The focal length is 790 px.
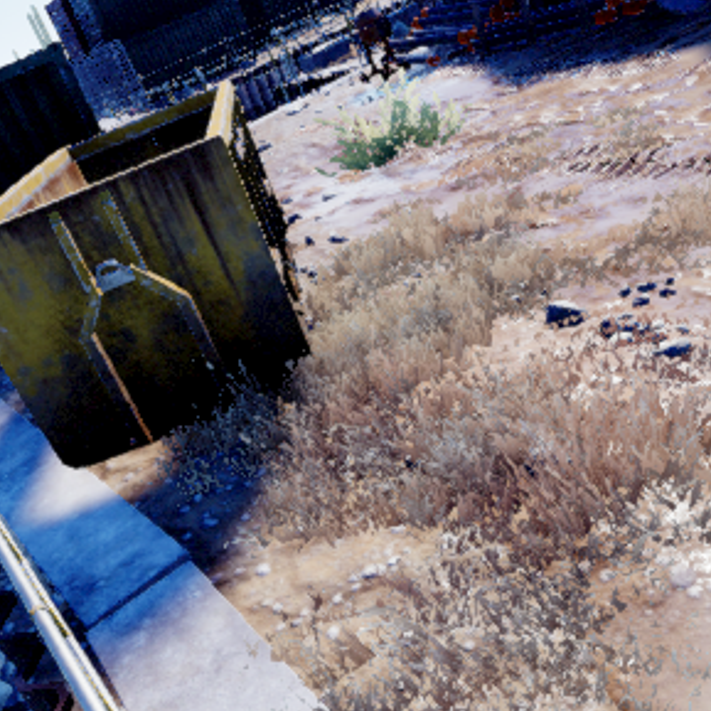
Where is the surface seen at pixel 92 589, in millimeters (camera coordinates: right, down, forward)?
(-1375, 1215, 3982)

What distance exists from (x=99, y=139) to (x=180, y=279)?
3.67m

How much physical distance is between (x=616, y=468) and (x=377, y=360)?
1812 millimetres

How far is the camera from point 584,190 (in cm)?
702

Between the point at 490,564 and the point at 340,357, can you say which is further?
the point at 340,357

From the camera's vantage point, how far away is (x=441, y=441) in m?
3.72

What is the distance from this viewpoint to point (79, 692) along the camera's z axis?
144 centimetres

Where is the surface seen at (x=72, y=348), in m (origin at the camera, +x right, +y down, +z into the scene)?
(-1.81, -0.04, 4.92)

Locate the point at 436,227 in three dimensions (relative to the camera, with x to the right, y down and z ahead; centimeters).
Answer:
(65, -105, 660)

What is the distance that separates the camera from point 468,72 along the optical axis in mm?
13291

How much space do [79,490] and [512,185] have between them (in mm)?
5034

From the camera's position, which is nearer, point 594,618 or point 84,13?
point 594,618

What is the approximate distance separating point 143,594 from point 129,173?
2.37 metres

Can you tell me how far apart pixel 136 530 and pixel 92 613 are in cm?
62

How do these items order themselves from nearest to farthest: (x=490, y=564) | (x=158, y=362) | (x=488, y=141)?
(x=490, y=564), (x=158, y=362), (x=488, y=141)

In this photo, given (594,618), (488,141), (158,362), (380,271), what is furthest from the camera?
(488,141)

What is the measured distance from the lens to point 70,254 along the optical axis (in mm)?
4637

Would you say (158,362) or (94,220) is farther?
(158,362)

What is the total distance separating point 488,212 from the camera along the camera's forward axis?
669cm

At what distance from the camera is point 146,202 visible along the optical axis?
4.62 meters

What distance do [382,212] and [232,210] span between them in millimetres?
4004

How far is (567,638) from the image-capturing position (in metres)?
2.80

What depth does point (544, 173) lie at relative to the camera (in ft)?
25.3
